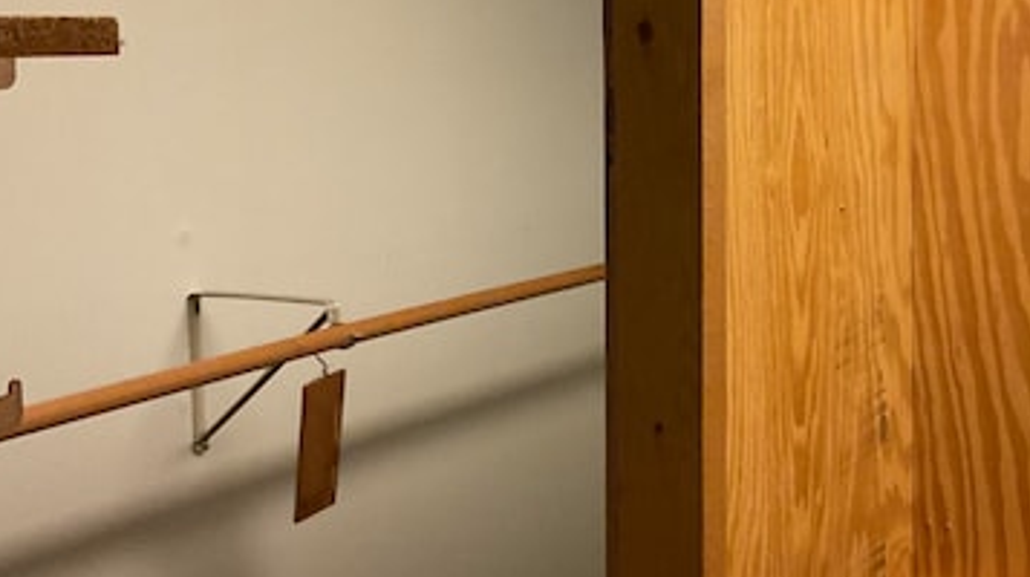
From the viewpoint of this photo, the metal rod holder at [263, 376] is 3.17 meters away.
